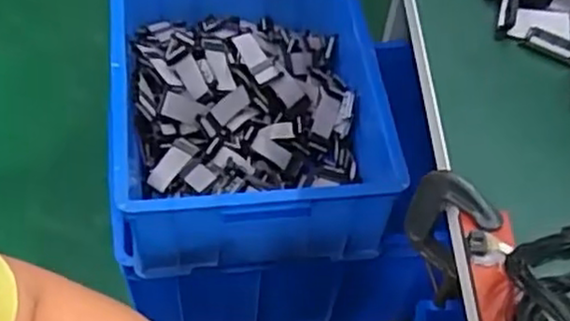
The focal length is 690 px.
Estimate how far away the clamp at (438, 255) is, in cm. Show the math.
Edge pixels: (499, 212), (436, 296)
True size ≈ 7.3 cm
Size in pixels = √((499 - 436)² + (296 - 212)²) = 105 px
Distance = focal length × true size / size in pixels = 690 × 7.3 / 105 = 48.0 cm
